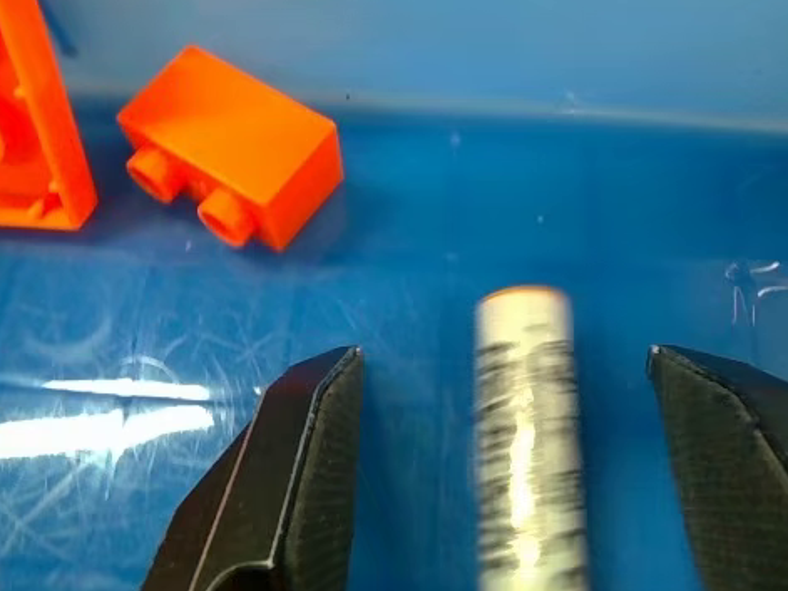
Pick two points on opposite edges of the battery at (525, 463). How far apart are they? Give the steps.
Physical span: about 1.5 cm
Edge pixels: (477, 466), (581, 460)
Span in the image = sqrt((581 - 477)^2 + (466 - 460)^2) = 104 px
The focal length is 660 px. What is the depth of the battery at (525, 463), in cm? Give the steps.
Distance = focal length * physical span / span in the image = 660 * 1.5 / 104 = 9.5 cm
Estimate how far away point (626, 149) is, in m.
0.127
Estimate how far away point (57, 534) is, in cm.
9.8
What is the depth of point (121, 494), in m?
0.100
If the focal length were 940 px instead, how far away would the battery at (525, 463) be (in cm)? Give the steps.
Distance = focal length * physical span / span in the image = 940 * 1.5 / 104 = 13.6 cm
